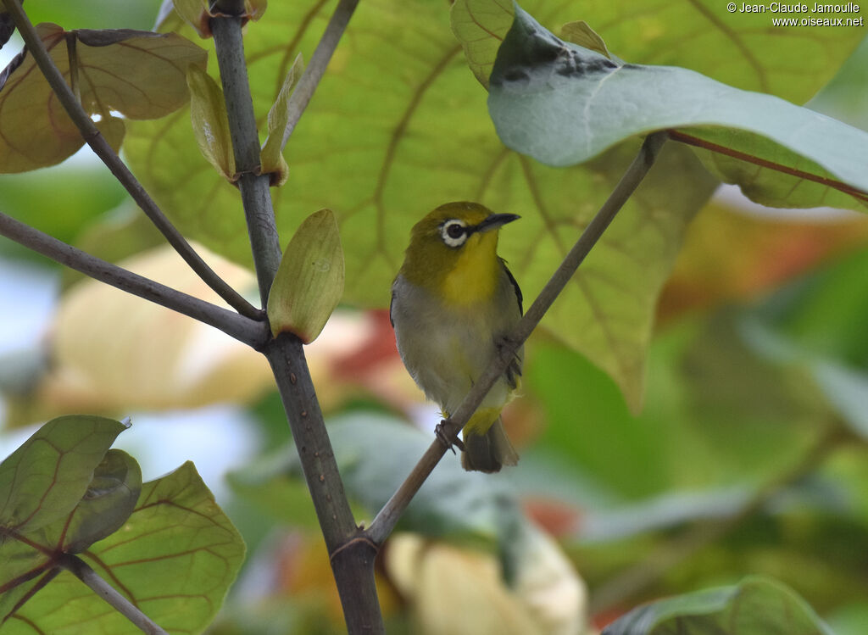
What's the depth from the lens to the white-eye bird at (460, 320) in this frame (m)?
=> roughly 0.51 m
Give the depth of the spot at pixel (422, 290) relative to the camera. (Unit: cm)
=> roughly 52 cm
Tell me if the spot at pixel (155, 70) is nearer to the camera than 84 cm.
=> yes
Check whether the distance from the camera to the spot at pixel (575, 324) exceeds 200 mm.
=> yes
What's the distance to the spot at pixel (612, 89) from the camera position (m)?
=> roughly 0.33 m
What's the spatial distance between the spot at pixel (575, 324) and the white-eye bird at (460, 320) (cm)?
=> roughly 7 cm
